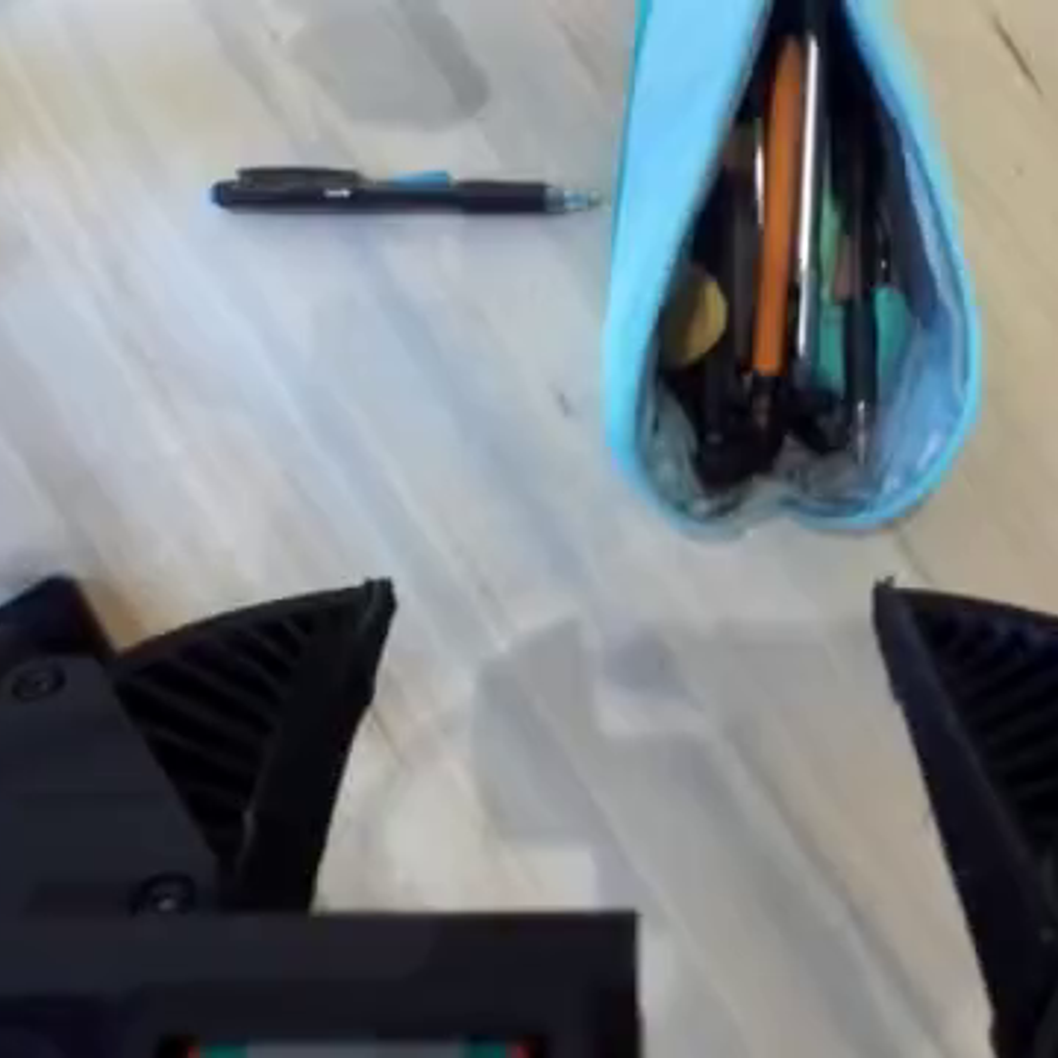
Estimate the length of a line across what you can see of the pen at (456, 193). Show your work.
Real size ≈ 14.3 cm
Edge pixels: (216, 187), (597, 198)
Size in the image = √((597 - 216)² + (198 - 187)²) = 381 px
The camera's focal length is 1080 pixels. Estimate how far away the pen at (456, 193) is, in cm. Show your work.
Distance = focal length · real size / size in the image = 1080 · 14.3 / 381 = 40.5 cm
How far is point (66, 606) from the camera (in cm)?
40.8
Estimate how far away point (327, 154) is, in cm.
41.1
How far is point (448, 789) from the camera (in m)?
0.405
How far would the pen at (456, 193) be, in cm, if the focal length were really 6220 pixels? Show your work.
Distance = focal length · real size / size in the image = 6220 · 14.3 / 381 = 233.5 cm
